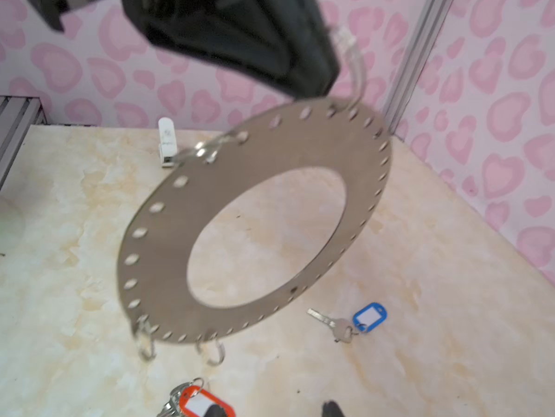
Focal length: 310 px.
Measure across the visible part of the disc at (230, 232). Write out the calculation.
Actual size ≈ 12.0 cm
Endpoints: (120, 294), (390, 144)
Apparent size = √((390 - 120)² + (294 - 144)²) = 309 px
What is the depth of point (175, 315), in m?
0.126
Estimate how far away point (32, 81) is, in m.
0.530
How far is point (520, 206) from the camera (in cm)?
51.0
